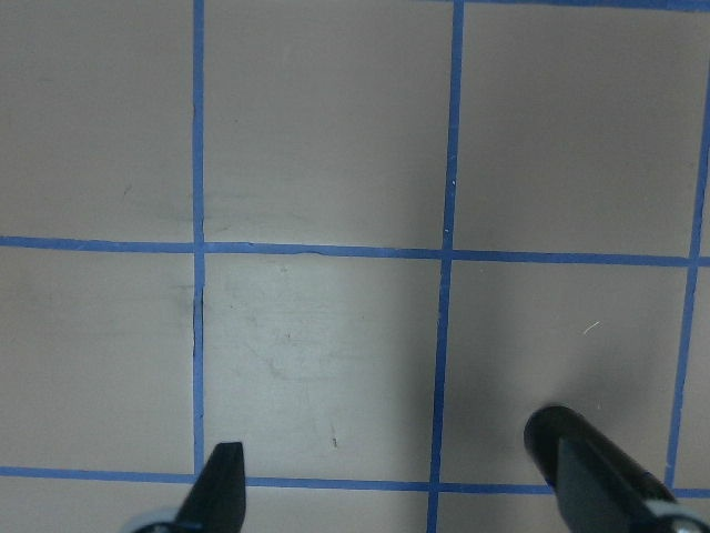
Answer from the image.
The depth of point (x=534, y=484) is 524 millimetres.
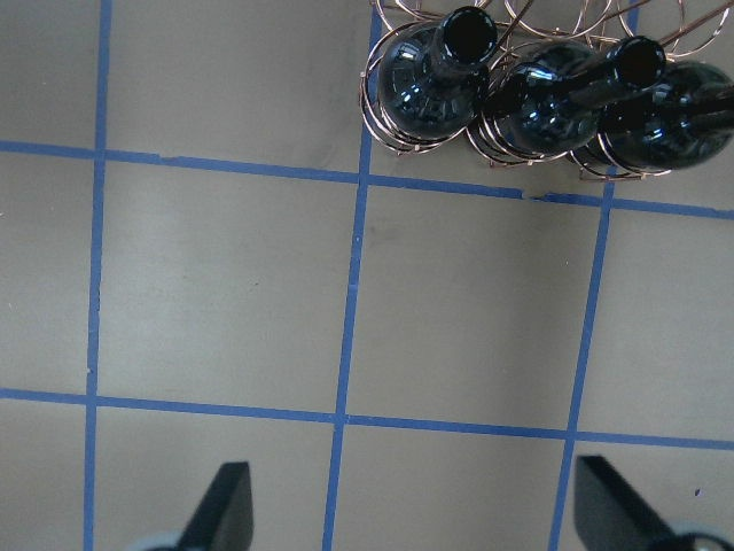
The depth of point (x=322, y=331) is 520 millimetres.
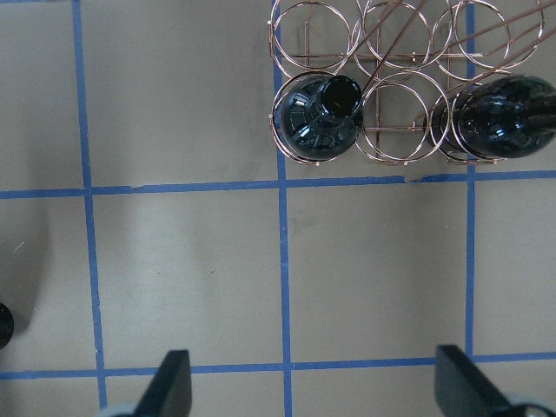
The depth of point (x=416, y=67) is 442 millimetres.
